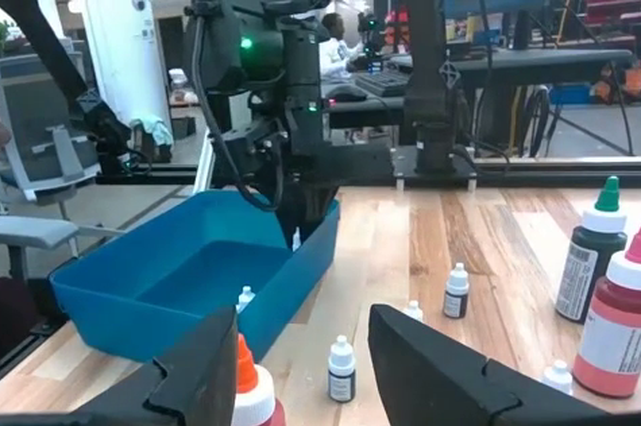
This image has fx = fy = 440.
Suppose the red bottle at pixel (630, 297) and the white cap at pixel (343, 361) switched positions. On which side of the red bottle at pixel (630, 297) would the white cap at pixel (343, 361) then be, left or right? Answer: Right.
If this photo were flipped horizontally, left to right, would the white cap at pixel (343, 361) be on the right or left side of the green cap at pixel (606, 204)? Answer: Right.
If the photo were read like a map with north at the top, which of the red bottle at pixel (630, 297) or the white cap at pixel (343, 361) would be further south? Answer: The white cap.
